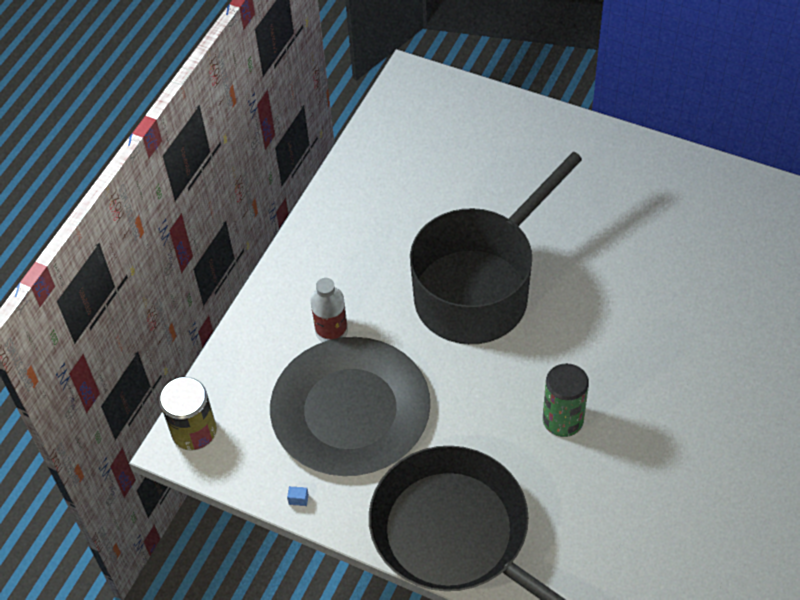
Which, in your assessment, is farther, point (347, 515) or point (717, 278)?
point (717, 278)

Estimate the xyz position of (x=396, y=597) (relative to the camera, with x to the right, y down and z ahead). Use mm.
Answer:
(-7, 597, 2825)

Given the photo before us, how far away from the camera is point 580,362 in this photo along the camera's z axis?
7.547 feet

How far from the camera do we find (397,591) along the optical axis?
2.832 meters

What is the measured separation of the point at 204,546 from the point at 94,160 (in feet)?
3.648

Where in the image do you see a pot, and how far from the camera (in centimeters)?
[477,268], 241.1 centimeters

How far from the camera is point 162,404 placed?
215.8 cm

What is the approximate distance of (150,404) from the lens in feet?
8.675

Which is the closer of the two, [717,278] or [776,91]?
[717,278]

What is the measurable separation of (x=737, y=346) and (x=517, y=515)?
48.7 centimetres

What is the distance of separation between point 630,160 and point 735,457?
61.6cm

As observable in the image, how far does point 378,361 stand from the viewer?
7.560ft

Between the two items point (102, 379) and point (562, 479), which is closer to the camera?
point (562, 479)

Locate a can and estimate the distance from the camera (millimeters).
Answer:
[188, 413], 2147 millimeters

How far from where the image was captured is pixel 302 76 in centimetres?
278.4

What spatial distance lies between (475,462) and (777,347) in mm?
546

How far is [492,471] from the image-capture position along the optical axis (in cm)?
216.1

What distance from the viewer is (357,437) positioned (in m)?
2.232

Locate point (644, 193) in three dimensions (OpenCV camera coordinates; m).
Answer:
(0.434, -0.189, 2.495)
